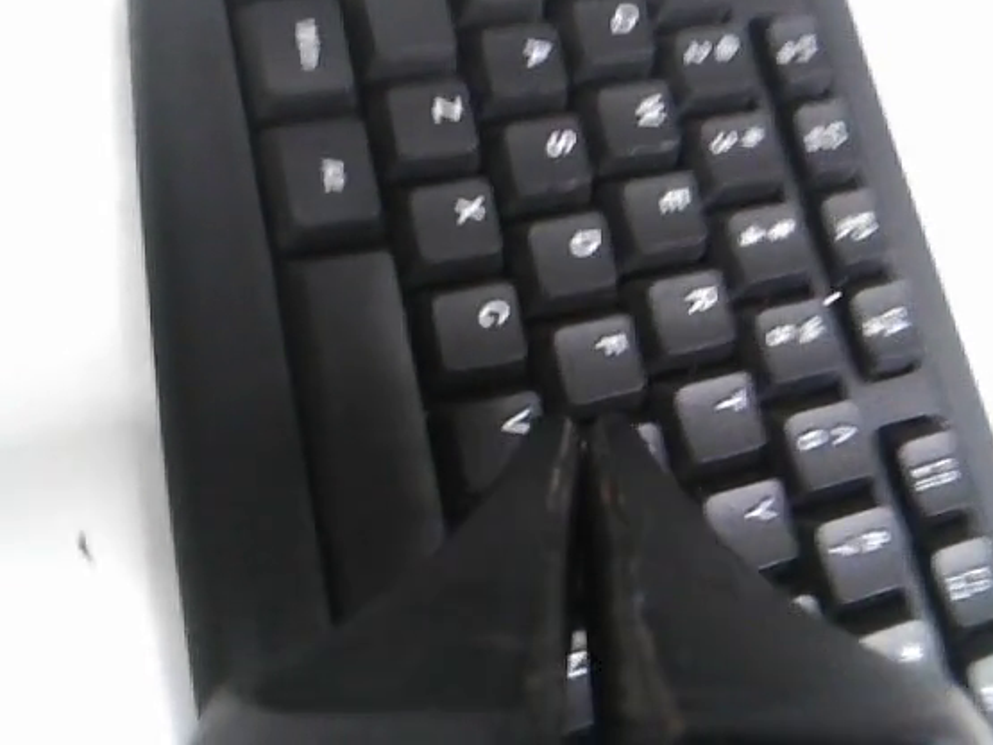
Prompt: What's the spacing between the jaw tips and the keyboard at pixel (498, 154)?
A. 21 cm B. 7 cm C. 12 cm
Response: B. 7 cm

